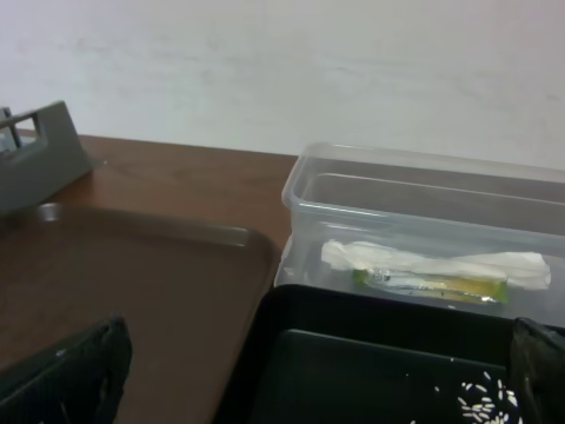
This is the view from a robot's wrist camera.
Prompt: Work out how much the end effector should move sideways and vertically to point at the black tray near (x=352, y=358). Answer in millimeters.
Response: right: 29; down: 152

Prompt: Along the approach direction, how far must the gripper still advance to reach the black tray near (x=352, y=358), in millimeters? Digits only.
Response: 146

Prompt: The brown serving tray near (x=66, y=266): how far in front of the fingers, along the direction the hand points, in millimeters? Digits only.
Response: 227

Prompt: How big is the sideways gap from the hand to the brown serving tray near (x=66, y=266), and which way, in millimeters?
Response: left: 232

